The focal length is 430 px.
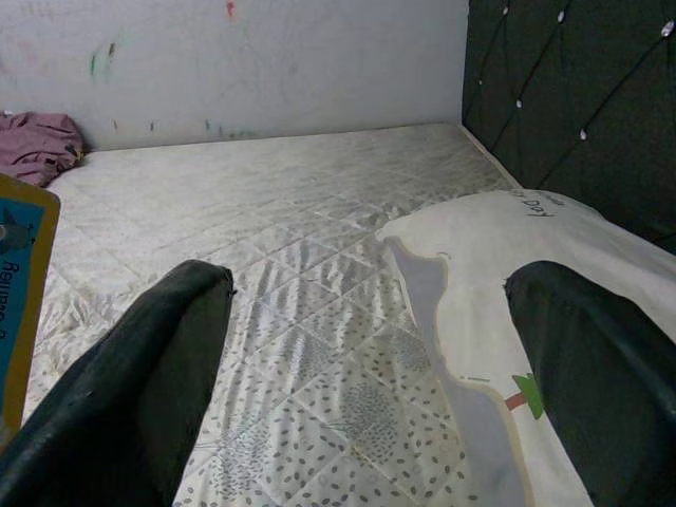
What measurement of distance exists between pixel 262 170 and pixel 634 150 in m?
0.858

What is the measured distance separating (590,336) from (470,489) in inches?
17.17

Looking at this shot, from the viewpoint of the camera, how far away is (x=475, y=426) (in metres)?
0.389

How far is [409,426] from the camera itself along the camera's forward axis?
497 mm

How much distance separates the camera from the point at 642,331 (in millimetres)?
68

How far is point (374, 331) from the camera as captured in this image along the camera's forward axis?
63.1cm

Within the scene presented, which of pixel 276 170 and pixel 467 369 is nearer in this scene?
pixel 467 369

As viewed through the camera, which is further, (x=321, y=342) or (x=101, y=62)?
(x=101, y=62)

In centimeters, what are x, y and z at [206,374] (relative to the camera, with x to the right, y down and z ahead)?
(-2.7, 2.6, 8.7)

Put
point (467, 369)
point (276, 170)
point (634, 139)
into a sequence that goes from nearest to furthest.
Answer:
point (467, 369), point (634, 139), point (276, 170)

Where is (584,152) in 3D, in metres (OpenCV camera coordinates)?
(0.421, -0.164, 0.734)

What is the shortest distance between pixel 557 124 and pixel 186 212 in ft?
2.643

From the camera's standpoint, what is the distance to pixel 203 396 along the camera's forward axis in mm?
85

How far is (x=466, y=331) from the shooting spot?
0.445m

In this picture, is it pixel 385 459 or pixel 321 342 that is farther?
pixel 321 342

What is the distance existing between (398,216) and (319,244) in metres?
0.189

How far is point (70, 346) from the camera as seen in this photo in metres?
0.648

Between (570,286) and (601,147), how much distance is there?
73.2 cm

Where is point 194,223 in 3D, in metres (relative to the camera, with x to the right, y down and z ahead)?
(-0.318, -0.056, 0.952)

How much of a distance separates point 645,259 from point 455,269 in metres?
0.195

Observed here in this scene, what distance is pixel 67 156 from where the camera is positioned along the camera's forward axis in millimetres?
1291

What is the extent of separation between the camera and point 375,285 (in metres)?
0.719

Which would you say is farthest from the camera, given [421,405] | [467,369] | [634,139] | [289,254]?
[289,254]
